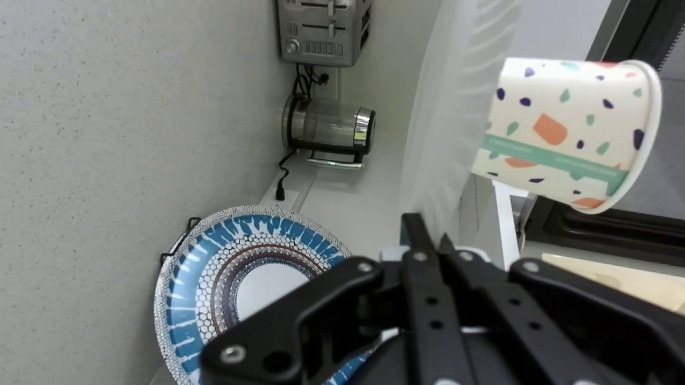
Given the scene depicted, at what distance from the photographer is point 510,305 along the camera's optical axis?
9.5cm

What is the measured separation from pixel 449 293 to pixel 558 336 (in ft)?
0.083

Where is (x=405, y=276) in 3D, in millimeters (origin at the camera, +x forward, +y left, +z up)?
(114, -18, -24)

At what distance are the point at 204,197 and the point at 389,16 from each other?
0.747m

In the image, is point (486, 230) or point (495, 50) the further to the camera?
point (486, 230)

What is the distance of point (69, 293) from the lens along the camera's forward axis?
1.545 feet

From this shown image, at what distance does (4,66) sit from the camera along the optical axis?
35.5 centimetres

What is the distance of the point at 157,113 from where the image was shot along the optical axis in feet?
1.874

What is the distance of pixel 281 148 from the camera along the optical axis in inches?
43.53

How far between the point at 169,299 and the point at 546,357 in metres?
0.649

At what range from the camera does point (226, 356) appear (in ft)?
0.276

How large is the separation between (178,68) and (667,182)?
0.664 metres

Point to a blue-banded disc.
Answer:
(273, 294)

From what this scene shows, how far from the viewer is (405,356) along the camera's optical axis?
0.087m

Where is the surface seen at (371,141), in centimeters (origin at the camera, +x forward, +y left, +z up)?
(110.6, -7.3, 14.7)

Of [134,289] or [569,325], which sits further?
[134,289]

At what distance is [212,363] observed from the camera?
82 mm

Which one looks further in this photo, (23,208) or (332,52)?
(332,52)
